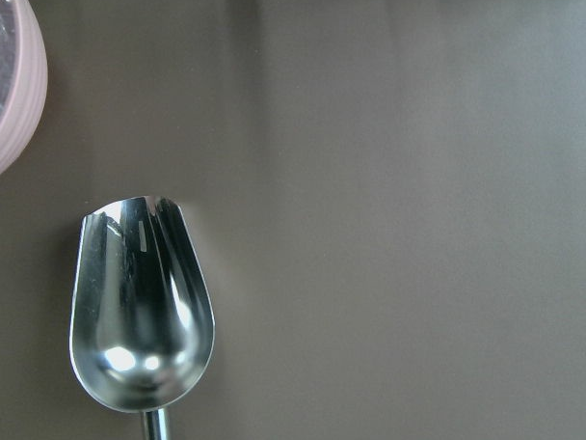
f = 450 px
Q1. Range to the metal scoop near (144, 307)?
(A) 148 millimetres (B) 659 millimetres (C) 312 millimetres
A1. C

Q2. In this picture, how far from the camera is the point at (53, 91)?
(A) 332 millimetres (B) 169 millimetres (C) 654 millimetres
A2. A

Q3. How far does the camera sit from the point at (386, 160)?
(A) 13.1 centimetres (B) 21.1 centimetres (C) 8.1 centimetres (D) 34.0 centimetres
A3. D

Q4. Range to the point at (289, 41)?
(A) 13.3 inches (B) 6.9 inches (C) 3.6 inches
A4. A

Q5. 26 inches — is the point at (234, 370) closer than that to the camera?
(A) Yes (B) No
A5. A

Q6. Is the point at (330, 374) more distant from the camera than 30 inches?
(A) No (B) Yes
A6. A

